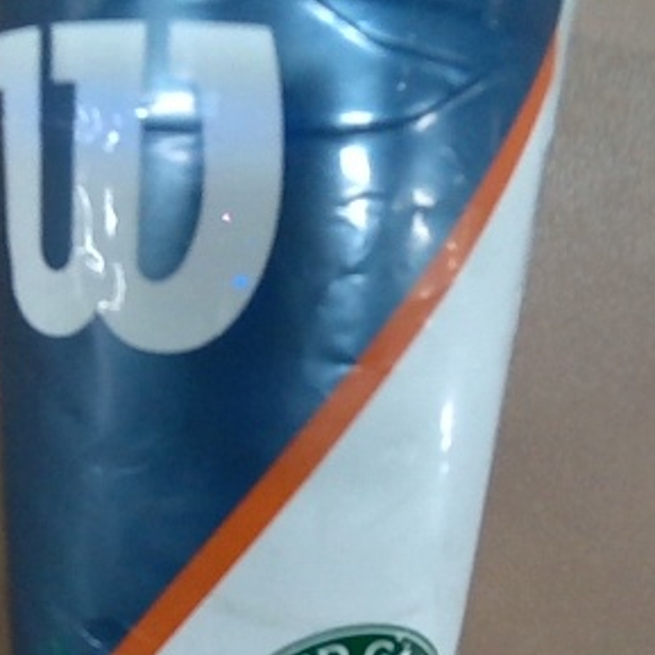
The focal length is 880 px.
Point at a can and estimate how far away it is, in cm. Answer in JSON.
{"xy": [270, 125], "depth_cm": 7.6}
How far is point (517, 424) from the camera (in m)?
0.170
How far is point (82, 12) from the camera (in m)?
0.075
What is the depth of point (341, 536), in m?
0.090
